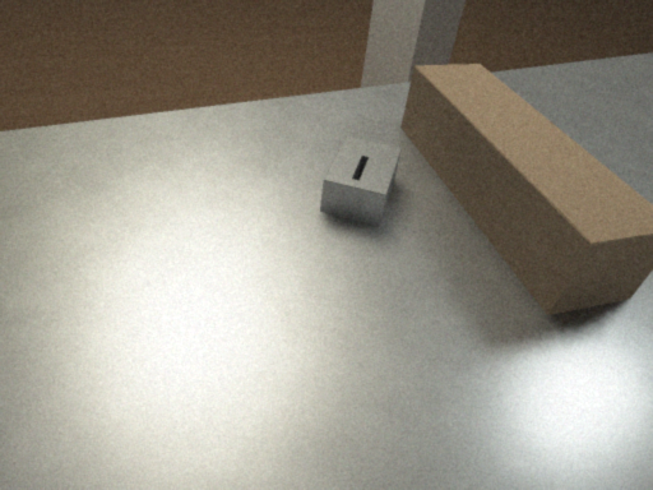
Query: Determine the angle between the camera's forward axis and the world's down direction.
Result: roughly 48 deg
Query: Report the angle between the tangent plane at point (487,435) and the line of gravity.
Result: roughly 90 deg
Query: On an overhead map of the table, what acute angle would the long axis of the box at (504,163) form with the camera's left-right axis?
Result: roughly 73 deg
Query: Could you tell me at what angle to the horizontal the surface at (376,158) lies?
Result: roughly 0 deg
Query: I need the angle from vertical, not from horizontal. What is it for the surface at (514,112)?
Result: roughly 90 deg
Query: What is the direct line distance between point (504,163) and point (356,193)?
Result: roughly 11 cm
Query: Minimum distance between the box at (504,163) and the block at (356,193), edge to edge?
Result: roughly 4 cm
